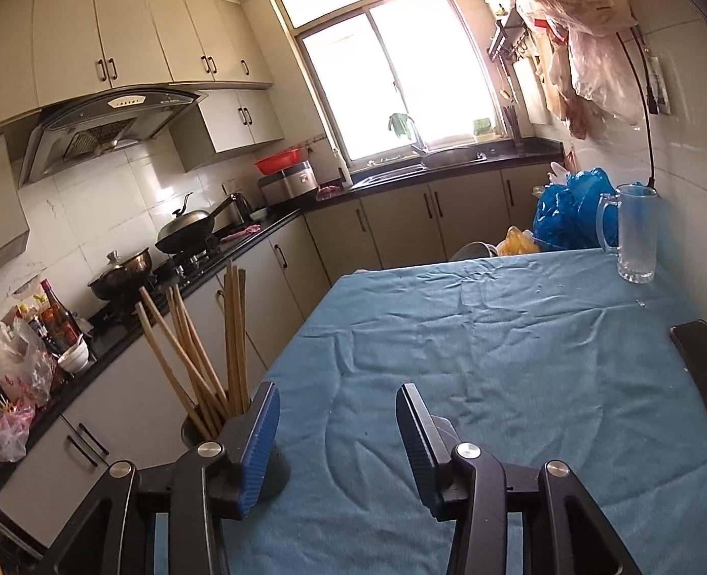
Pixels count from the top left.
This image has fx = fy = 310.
### As seen in the photo, which lies farther from the camera: the surface at [439, 261] or the blue-clothed table seen at [520, 345]?
[A] the blue-clothed table seen at [520, 345]
[B] the surface at [439, 261]
[B]

### which of the surface at [109, 284] and the surface at [283, 338] does the camera see from farther away
[A] the surface at [283, 338]
[B] the surface at [109, 284]
[A]

### Depth of the surface at [121, 524] from the viewer?
[A] 14.9 centimeters
[B] 6.1 centimeters
[C] 9.5 centimeters
[D] 3.9 centimeters
[D]

### Is the surface at [521, 538] less than 10 centimeters out from the lens?
[A] Yes
[B] No
[B]

